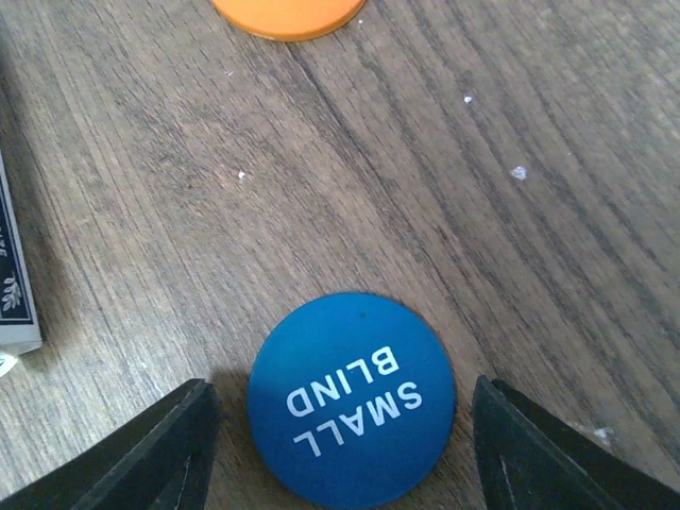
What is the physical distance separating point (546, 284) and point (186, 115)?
104 mm

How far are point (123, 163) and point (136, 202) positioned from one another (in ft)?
0.037

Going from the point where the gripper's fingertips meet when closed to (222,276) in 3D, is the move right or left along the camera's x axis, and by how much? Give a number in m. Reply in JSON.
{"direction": "left", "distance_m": 0.030}

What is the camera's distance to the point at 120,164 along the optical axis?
10.6cm

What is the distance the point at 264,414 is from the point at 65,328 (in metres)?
0.053

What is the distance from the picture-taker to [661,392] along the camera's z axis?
0.336 feet

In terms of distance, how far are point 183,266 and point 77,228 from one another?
0.094ft

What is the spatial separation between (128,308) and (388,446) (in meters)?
0.070

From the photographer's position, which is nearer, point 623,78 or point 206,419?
point 206,419

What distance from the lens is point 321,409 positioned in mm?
95

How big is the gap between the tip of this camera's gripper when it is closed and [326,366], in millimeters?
10

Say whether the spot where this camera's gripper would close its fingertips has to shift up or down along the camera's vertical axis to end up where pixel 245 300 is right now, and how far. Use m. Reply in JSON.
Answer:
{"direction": "up", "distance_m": 0.023}

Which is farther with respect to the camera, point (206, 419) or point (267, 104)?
point (267, 104)

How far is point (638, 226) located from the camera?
0.357ft

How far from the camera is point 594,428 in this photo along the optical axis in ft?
0.330

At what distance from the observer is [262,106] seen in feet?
0.361

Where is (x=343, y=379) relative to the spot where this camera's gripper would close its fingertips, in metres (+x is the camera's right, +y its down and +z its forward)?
(0.000, -0.005, 0.002)

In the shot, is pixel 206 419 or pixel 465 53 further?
pixel 465 53

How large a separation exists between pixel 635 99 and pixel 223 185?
11.6cm

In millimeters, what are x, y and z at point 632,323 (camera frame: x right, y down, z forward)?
(75, 18, 105)

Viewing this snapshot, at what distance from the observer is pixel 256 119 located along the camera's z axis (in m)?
0.110

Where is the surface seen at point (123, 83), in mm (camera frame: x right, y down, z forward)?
(-57, -46, 110)

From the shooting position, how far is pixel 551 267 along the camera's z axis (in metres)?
0.106

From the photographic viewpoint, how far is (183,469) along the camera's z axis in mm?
80

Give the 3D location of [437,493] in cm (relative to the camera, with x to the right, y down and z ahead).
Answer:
(2.3, 5.6, 9.7)
